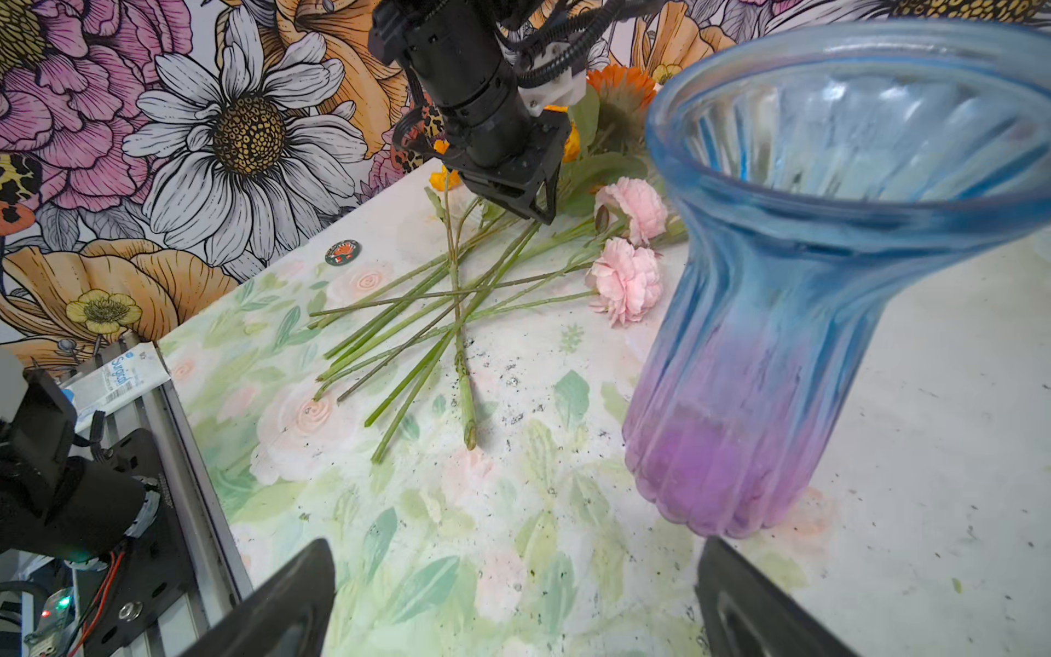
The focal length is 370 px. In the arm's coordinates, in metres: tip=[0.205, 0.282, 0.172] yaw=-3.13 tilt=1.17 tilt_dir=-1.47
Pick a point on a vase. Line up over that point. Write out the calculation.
Vase: pixel (852, 158)
Going straight down, the gripper lands at: (568, 624)
Offset right in the picture ≈ 0.125 m
Offset up in the picture ≈ 0.105 m
Picture right, in the arm's axes = (cos(yaw), sin(yaw)) = (cos(-3.13), sin(-3.13)) = (-1.000, -0.012)
Picture up, in the arm's axes = (-sin(yaw), cos(yaw)) = (0.012, -1.000)
Move = offset right × picture right + offset up × picture up = 0.125 × (-1.000, -0.012) + 0.105 × (0.012, -1.000) = (-0.124, -0.106) m
Goal = tip + move = (0.205, 0.282) + (-0.124, -0.106) = (0.081, 0.176) m
Length of the move = √((-0.124)² + (-0.106)²) = 0.163 m
Lined up to begin with (within 0.02 m)? 0.163 ≥ 0.02, so no
